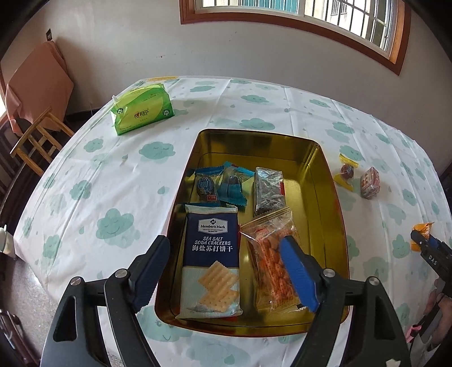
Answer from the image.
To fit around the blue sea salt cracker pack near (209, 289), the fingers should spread 53 millimeters.
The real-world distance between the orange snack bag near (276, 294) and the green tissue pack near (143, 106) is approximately 378 millimeters.
